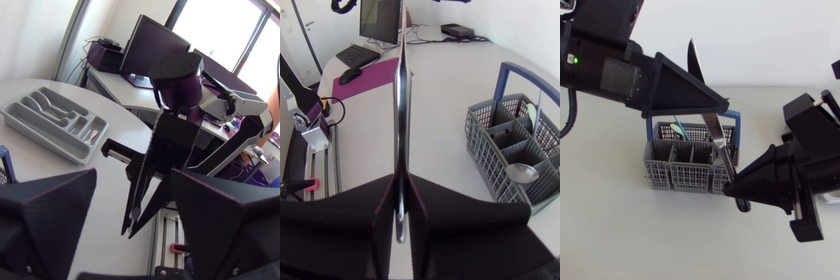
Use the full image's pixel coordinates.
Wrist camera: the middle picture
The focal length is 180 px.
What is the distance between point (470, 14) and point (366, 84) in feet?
2.747

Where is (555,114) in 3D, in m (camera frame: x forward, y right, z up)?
(0.442, 0.440, 0.073)

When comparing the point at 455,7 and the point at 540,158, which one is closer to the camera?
the point at 540,158

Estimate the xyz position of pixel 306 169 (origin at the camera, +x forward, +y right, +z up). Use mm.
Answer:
(373, -280, -79)

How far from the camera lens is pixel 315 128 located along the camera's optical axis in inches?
15.16

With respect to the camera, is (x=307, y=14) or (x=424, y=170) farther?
(x=307, y=14)

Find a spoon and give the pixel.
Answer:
(521,171)

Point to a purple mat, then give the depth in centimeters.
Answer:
(366, 78), 72.3 centimeters

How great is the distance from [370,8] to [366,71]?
1.885 ft

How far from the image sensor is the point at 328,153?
1.313ft

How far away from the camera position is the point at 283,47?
1.705 metres

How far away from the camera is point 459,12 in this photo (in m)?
0.996

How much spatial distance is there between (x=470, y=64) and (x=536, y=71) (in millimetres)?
320

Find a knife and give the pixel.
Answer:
(398,92)

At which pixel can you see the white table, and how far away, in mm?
(449, 66), 701 mm

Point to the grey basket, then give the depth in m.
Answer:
(480,139), 0.304 m

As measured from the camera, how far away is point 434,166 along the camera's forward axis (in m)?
0.392

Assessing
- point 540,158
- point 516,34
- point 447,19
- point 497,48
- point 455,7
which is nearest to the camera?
point 540,158

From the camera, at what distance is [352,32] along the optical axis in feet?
6.720

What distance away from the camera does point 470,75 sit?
0.635m

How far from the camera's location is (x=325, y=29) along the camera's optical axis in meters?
1.876

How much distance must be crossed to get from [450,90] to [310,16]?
2.461 m
